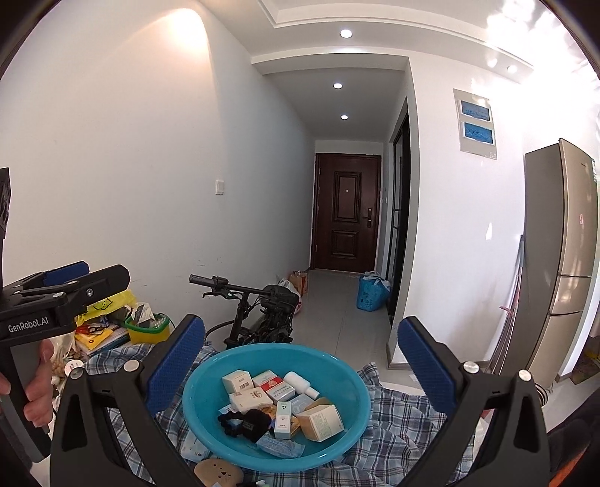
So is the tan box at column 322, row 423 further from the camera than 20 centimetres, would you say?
Yes.
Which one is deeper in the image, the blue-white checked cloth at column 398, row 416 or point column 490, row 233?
point column 490, row 233
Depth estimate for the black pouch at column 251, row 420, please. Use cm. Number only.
33.6
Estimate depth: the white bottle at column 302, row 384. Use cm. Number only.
46.7
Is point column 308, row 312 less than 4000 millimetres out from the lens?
Yes.
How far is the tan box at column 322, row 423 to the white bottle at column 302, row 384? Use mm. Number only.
150
